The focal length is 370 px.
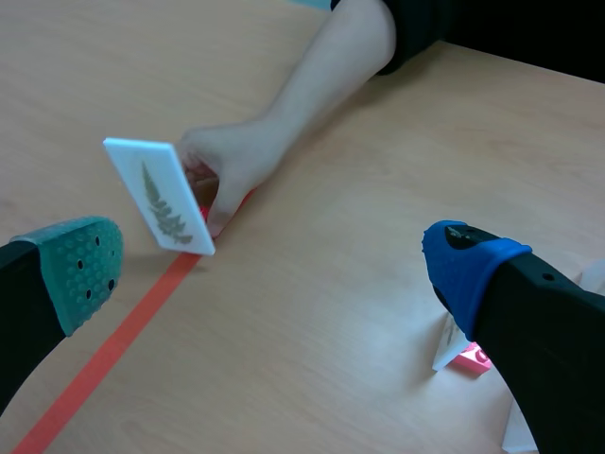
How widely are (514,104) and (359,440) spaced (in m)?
0.453

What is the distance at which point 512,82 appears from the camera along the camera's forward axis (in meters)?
0.512

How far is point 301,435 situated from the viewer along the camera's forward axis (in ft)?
0.928

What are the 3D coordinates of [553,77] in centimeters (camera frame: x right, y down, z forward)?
(34.8, -21.0, 51.7)

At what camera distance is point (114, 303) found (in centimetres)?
33.4

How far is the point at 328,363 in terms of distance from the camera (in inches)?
12.26

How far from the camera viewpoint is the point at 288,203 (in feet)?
1.305

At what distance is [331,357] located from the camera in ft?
1.029

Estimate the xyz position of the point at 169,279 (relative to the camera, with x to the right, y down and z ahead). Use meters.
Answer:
(-0.131, 0.051, 0.348)

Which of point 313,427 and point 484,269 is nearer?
point 484,269

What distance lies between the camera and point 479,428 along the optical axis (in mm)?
288

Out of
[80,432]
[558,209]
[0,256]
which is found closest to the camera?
[0,256]

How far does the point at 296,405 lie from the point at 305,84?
0.285 m

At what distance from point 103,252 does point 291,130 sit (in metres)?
0.266

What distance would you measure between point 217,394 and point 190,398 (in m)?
0.022

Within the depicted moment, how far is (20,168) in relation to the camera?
421 millimetres

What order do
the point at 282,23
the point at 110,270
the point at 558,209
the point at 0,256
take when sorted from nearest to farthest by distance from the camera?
the point at 0,256 → the point at 110,270 → the point at 558,209 → the point at 282,23

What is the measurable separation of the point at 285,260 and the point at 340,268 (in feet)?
0.176

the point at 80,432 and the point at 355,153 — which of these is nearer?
the point at 80,432

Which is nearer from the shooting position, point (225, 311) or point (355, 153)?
point (225, 311)

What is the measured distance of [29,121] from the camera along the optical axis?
0.464 metres

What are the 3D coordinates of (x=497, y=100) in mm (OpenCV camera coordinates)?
(254, -167, 492)

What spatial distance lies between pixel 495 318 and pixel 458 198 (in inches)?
13.67
